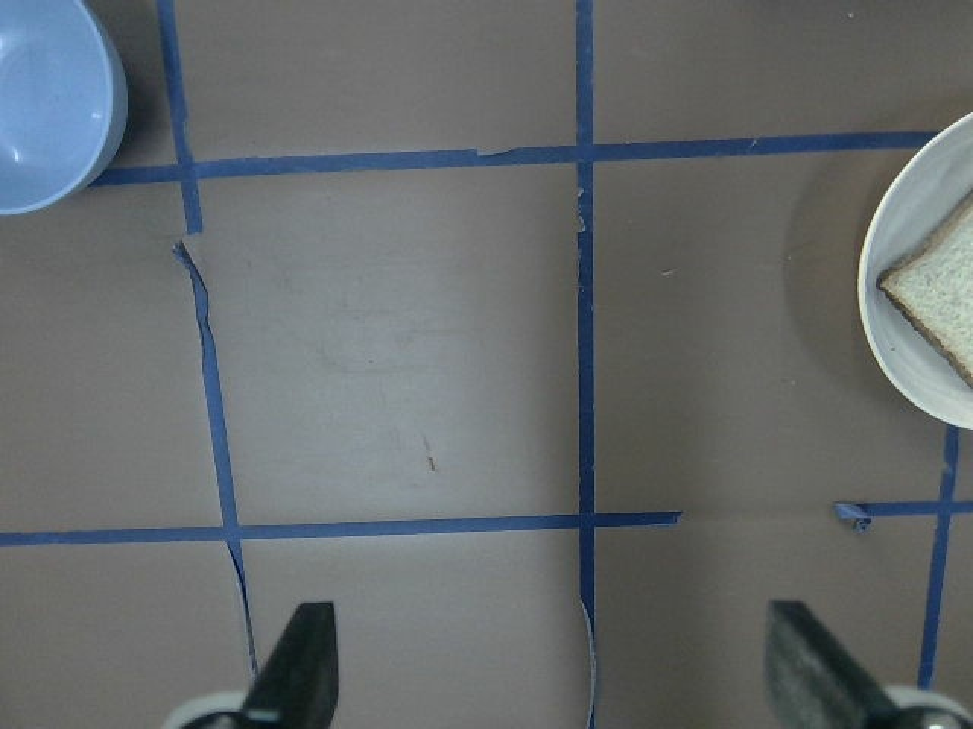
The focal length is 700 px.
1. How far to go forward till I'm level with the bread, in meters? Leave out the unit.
0.272
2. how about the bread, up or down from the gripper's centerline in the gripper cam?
up
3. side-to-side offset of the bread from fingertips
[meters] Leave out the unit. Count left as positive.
-0.248
